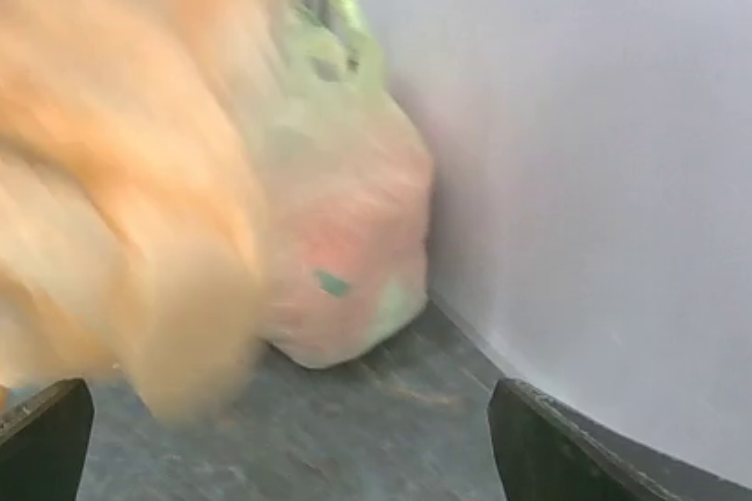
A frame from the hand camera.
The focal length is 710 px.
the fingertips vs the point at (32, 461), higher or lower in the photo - higher
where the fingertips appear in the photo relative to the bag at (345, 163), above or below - below
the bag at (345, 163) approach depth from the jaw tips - 38 centimetres
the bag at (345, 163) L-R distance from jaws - 4 centimetres to the right
